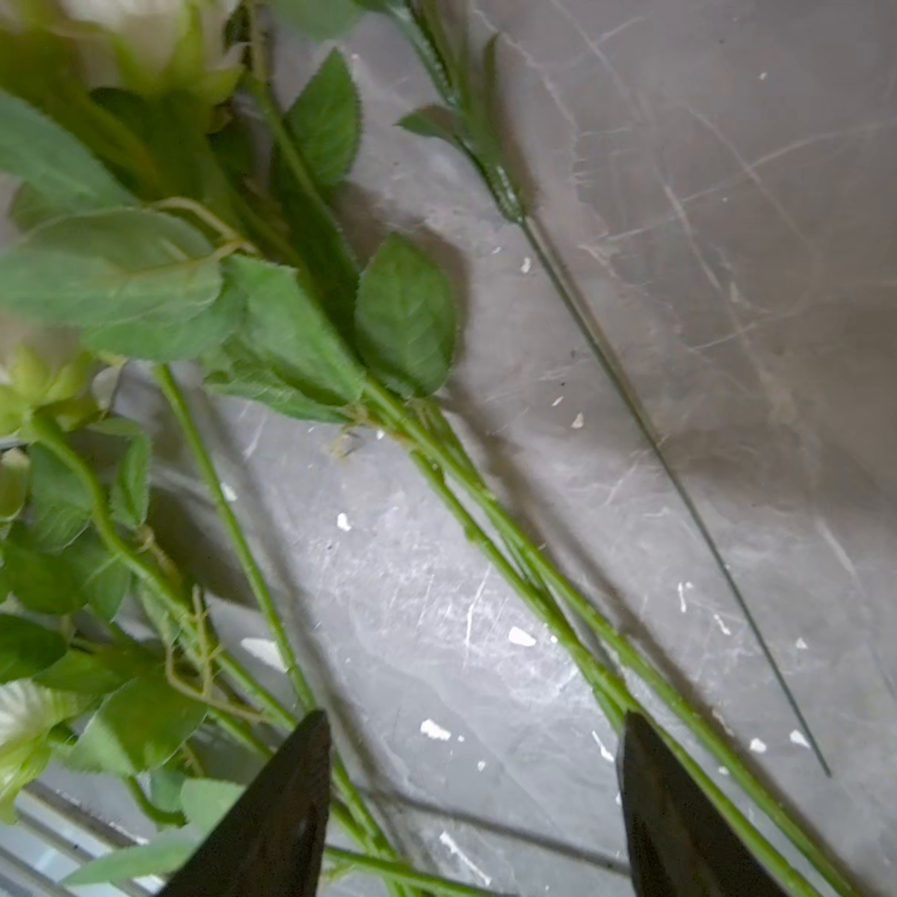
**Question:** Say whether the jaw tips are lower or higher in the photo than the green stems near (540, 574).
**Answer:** lower

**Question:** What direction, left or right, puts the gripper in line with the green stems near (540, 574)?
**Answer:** right

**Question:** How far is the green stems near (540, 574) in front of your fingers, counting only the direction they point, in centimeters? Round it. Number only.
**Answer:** 8

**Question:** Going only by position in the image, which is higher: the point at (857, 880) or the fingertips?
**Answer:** the fingertips

